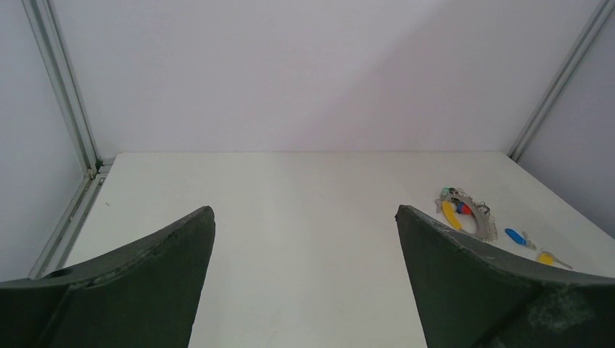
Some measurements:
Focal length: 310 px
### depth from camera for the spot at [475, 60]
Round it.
77 cm

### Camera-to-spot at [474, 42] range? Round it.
74 cm

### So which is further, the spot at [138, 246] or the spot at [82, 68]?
The spot at [82, 68]

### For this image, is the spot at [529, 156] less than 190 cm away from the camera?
Yes

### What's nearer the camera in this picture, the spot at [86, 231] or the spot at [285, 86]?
The spot at [86, 231]

